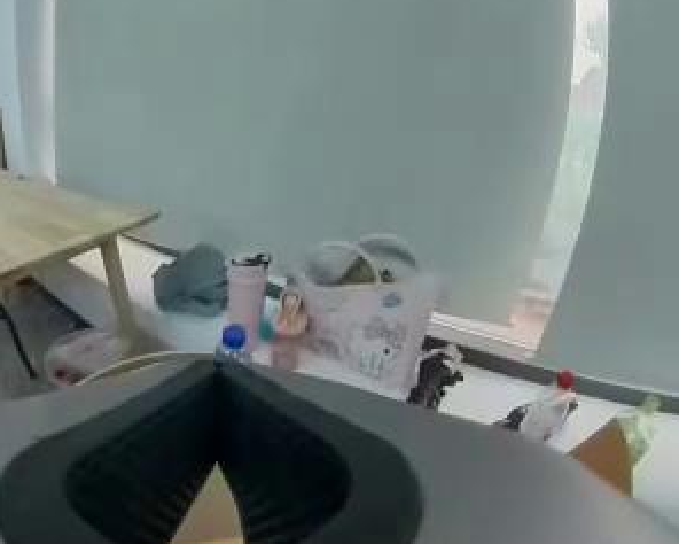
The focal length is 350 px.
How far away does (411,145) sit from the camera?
75.8 cm

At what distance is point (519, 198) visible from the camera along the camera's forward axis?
0.74 meters

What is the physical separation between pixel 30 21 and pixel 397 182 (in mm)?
1548

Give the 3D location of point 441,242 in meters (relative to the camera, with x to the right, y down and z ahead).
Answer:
(0.235, -0.064, 0.835)

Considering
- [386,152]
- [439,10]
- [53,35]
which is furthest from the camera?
[53,35]

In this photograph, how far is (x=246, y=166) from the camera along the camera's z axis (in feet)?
2.96

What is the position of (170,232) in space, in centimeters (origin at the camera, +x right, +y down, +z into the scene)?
(-57.5, -12.2, 110.2)

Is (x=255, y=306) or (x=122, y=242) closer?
(x=255, y=306)

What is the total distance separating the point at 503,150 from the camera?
2.320 feet

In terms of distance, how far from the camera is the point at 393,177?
80.2cm

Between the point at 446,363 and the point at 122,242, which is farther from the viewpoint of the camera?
the point at 122,242

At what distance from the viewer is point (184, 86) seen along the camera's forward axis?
2.785 feet

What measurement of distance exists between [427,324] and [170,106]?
0.95 meters

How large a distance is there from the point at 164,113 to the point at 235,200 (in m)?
0.38

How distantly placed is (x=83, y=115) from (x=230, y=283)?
98.9cm

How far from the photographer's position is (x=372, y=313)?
0.81m

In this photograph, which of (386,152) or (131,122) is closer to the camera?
(386,152)

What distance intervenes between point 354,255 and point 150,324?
629 mm

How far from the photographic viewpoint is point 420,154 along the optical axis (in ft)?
2.50

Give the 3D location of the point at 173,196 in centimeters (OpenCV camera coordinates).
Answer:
(-53.7, -24.0, 102.8)

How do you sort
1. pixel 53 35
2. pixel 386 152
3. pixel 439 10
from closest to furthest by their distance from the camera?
pixel 439 10, pixel 386 152, pixel 53 35

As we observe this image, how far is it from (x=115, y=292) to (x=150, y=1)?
91.4cm

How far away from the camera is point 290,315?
2.603 ft
